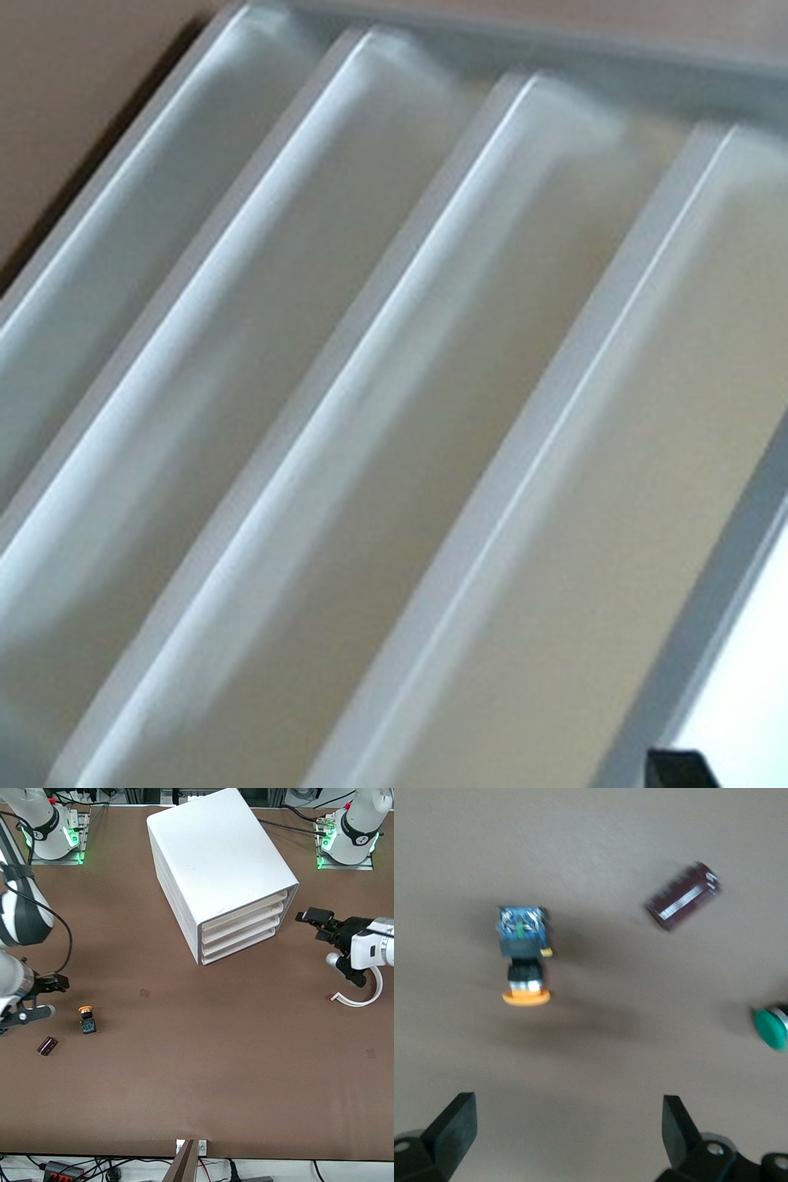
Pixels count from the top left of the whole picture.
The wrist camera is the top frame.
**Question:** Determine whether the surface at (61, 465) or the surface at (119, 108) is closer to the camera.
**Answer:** surface at (61, 465)

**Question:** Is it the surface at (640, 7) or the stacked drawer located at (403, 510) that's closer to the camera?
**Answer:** stacked drawer located at (403, 510)

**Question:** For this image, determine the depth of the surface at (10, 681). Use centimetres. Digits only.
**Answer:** 35.0

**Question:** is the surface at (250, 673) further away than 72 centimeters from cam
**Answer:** no

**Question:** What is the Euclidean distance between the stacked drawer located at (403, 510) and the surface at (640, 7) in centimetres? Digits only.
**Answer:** 47.5

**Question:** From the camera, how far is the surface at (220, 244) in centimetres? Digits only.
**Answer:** 37.6

